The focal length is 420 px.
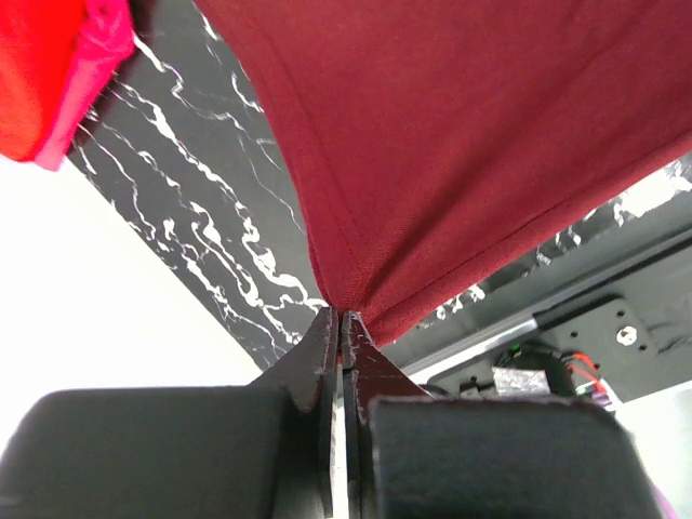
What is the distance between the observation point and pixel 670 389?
37.6 centimetres

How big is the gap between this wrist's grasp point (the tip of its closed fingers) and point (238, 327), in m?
0.339

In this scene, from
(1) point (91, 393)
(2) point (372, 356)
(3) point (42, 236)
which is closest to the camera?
(1) point (91, 393)

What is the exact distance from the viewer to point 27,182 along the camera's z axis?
41.9cm

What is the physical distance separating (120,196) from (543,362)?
43.1cm

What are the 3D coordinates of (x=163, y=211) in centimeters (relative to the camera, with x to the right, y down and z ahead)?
(-18.5, -5.2, 42.2)

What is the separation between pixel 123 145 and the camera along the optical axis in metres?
0.401

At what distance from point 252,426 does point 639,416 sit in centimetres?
48.1

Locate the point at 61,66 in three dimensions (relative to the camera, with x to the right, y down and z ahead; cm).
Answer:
(-23.7, -16.3, 34.5)

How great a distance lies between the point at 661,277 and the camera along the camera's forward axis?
339 millimetres

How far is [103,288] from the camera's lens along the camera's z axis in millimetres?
432

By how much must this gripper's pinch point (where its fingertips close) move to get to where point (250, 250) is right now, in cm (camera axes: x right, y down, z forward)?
(-9.4, -3.2, 26.9)

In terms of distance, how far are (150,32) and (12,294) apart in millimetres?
253

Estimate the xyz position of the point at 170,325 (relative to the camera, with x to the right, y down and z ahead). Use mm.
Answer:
(-202, 71, 478)

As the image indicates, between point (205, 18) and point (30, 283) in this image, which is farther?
point (30, 283)

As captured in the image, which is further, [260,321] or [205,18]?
[260,321]

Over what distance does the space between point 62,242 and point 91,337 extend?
0.102 m

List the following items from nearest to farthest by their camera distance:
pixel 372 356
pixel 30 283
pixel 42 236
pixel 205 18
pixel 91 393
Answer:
pixel 91 393, pixel 372 356, pixel 205 18, pixel 30 283, pixel 42 236

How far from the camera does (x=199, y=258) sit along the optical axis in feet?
1.432

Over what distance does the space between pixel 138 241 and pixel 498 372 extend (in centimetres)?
38.1

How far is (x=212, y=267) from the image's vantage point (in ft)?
1.435

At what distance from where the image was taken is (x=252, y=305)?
1.464 feet

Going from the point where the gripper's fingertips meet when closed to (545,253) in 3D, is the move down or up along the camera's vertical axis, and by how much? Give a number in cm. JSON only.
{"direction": "up", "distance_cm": 2.8}

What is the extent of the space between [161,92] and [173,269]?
0.179 metres

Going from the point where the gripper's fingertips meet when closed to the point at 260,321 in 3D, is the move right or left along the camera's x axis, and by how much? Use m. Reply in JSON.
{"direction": "left", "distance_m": 0.092}

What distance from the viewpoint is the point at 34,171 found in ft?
1.400
